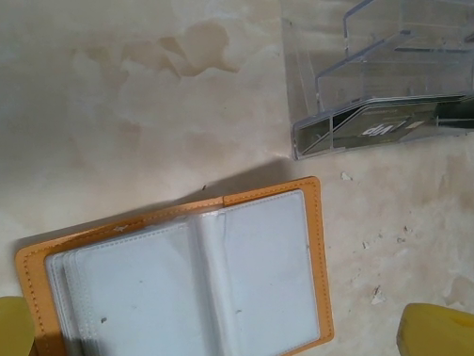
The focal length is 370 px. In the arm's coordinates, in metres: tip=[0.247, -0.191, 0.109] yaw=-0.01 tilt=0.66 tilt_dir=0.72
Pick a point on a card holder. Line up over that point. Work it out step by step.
Card holder: pixel (249, 298)
Going straight down, the gripper lands at: (120, 253)
Error right in the image ≈ 0.071 m
Error up in the image ≈ -0.031 m
Image right, in the arm's axes = (cos(yaw), sin(yaw)) = (cos(-0.01), sin(-0.01)) = (1.000, -0.010)
Image up, in the arm's axes = (-sin(yaw), cos(yaw)) = (0.010, 1.000)
Move = error right × image right + error up × image up = 0.071 × (1.000, -0.010) + (-0.031) × (0.010, 1.000) = (0.071, -0.032) m
New position = tip + move = (0.247, -0.191) + (0.071, -0.032) = (0.318, -0.223) m
Distance to move = √(0.071² + (-0.032)²) = 0.078 m
Lined up already (within 0.02 m)? 0.078 ≥ 0.02, so no
